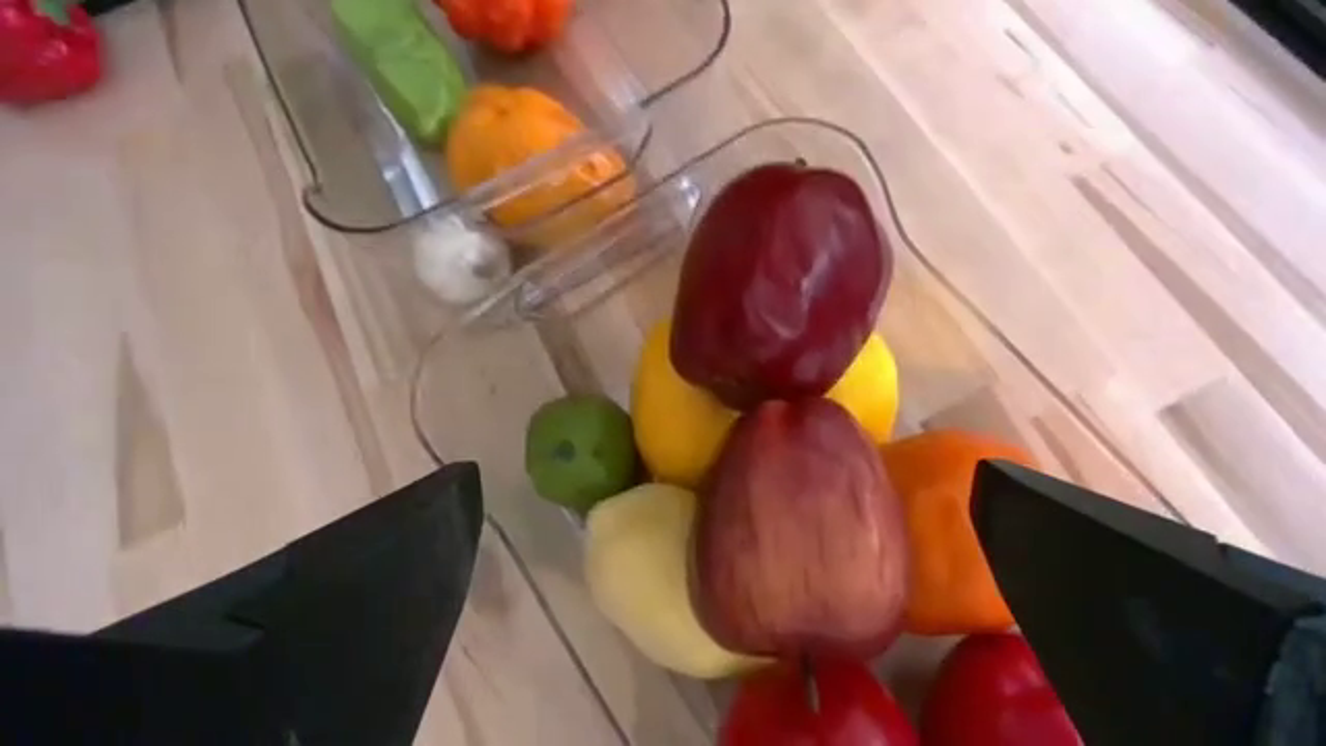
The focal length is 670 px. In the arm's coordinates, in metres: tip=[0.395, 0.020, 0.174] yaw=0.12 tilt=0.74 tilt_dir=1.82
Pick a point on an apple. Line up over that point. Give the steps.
Apple: pixel (798, 562)
Going straight down, the gripper lands at: (748, 546)
Error right in the picture ≈ 0.013 m
Error up in the picture ≈ -0.005 m
Picture right, in the arm's axes = (cos(yaw), sin(yaw)) = (cos(0.12), sin(0.12)) = (0.993, 0.120)
Picture up, in the arm's axes = (-sin(yaw), cos(yaw)) = (-0.120, 0.993)
Move = error right × picture right + error up × picture up = 0.013 × (0.993, 0.120) + (-0.005) × (-0.120, 0.993) = (0.014, -0.003) m
Goal = tip + move = (0.395, 0.020) + (0.014, -0.003) = (0.409, 0.017) m
Length of the move = √(0.014² + (-0.003)²) = 0.014 m
Lined up before moving (within 0.02 m)? 0.014 < 0.02, so yes
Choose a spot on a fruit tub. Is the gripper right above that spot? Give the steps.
Fruit tub: pixel (545, 342)
Going straight down, the gripper lands at: (748, 546)
Error right in the picture ≈ -0.095 m
Error up in the picture ≈ 0.111 m
Picture right, in the arm's axes = (cos(yaw), sin(yaw)) = (cos(0.12), sin(0.12)) = (0.993, 0.120)
Picture up, in the arm's axes = (-sin(yaw), cos(yaw)) = (-0.120, 0.993)
Move = error right × picture right + error up × picture up = -0.095 × (0.993, 0.120) + 0.111 × (-0.120, 0.993) = (-0.108, 0.099) m
Goal = tip + move = (0.395, 0.020) + (-0.108, 0.099) = (0.287, 0.119) m
Length of the move = √((-0.108)² + 0.099²) = 0.147 m
Lined up (within 0.02 m)? 0.147 ≥ 0.02, so no
